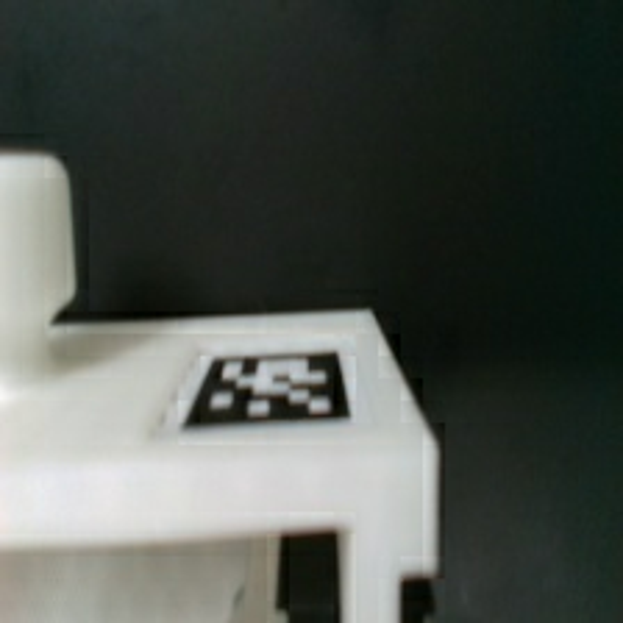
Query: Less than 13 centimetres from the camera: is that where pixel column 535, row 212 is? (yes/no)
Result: yes
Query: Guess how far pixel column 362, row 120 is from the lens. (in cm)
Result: 10.1 centimetres
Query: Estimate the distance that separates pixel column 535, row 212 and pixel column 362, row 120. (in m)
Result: 0.042 metres
